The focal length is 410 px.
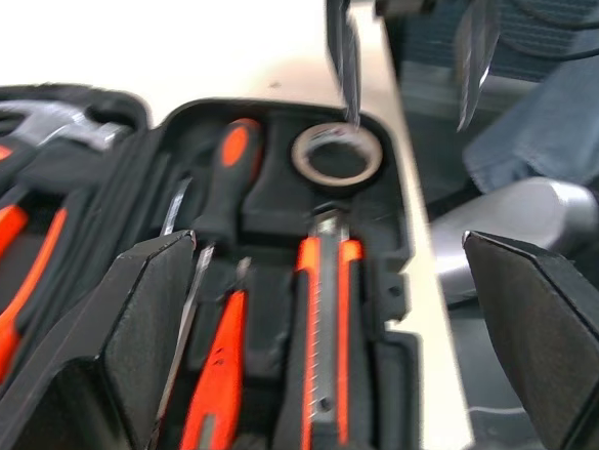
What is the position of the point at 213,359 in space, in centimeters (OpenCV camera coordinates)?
(-3.5, 5.5, 16.5)

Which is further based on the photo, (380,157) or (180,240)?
(380,157)

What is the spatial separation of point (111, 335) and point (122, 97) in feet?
0.76

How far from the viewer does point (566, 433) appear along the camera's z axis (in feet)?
0.22

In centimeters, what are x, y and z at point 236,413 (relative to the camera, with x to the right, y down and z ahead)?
(-2.5, 7.4, 15.7)

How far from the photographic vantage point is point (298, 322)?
6.89 inches

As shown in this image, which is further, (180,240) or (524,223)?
(524,223)

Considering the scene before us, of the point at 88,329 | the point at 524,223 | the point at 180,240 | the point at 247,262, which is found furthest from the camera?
the point at 524,223

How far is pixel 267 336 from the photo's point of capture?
0.17 m

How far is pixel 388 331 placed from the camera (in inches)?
6.57

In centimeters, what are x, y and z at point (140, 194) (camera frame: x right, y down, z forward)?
(-8.3, -1.6, 21.0)

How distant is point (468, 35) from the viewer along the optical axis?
187mm

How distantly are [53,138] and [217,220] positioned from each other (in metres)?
0.12

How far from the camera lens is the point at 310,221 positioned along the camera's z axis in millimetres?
210

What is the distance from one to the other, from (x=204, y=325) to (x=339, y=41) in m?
0.15

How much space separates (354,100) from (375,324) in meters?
0.13

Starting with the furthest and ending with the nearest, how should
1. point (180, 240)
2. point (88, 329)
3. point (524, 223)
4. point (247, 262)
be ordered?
point (524, 223)
point (247, 262)
point (180, 240)
point (88, 329)

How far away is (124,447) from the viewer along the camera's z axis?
0.07 meters

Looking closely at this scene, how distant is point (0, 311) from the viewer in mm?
177

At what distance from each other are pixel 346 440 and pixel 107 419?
10.7 cm

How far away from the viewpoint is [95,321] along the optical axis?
64 mm

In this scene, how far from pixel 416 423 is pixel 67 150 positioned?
0.745ft

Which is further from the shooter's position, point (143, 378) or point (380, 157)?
point (380, 157)
